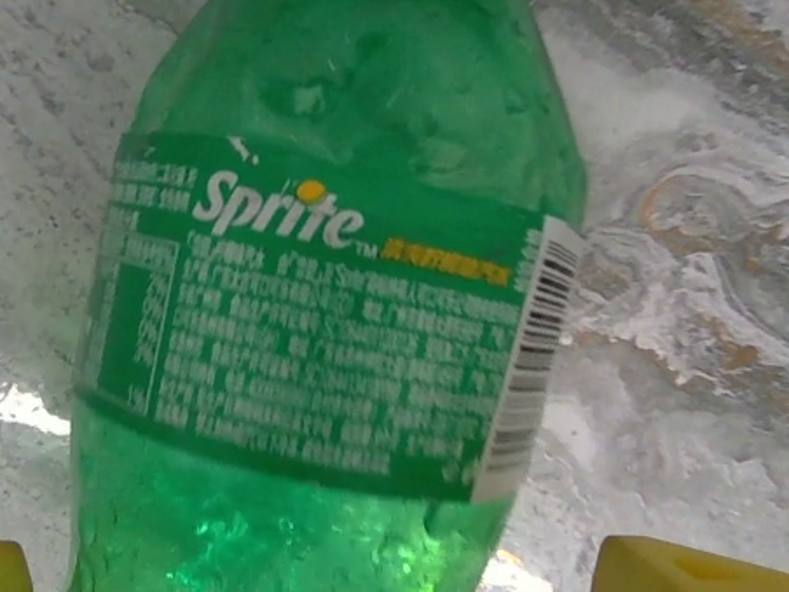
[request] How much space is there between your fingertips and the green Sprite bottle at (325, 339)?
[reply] The green Sprite bottle at (325, 339) sits 0.043m from the gripper's fingertips.
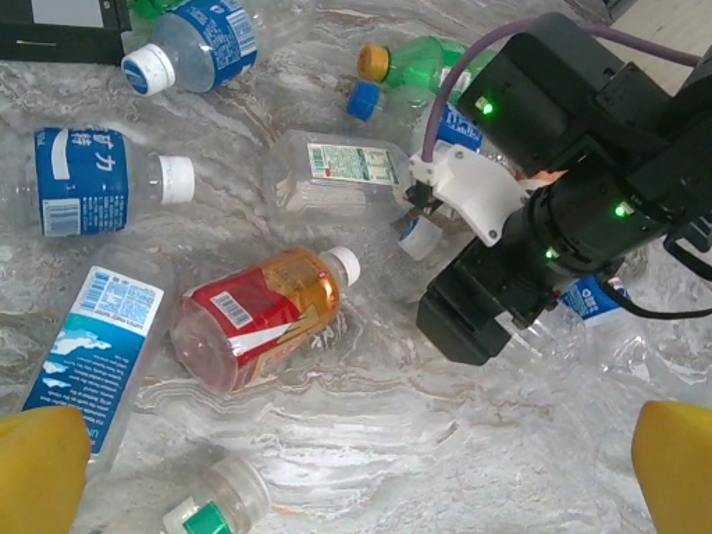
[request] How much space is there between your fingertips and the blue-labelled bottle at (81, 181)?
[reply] The blue-labelled bottle at (81, 181) sits 0.263m from the gripper's fingertips.
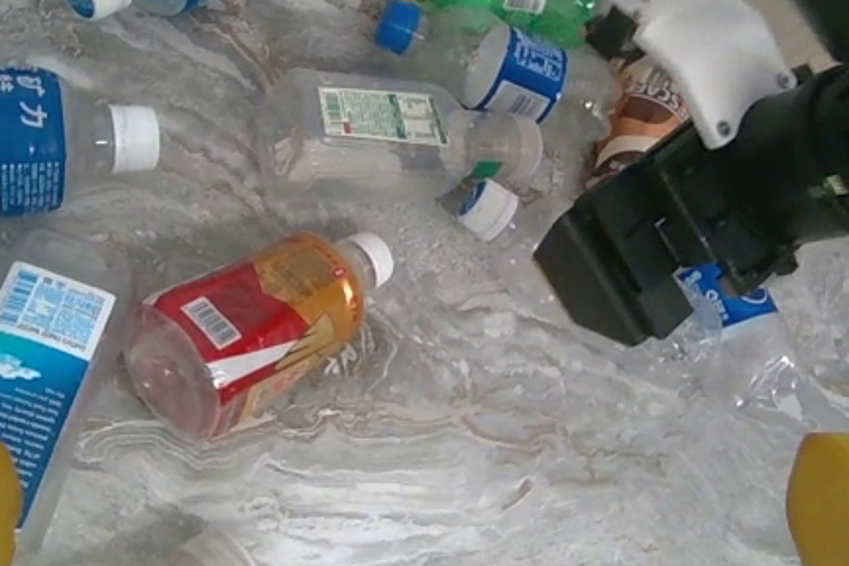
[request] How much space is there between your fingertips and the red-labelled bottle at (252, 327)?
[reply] The red-labelled bottle at (252, 327) sits 0.227m from the gripper's fingertips.
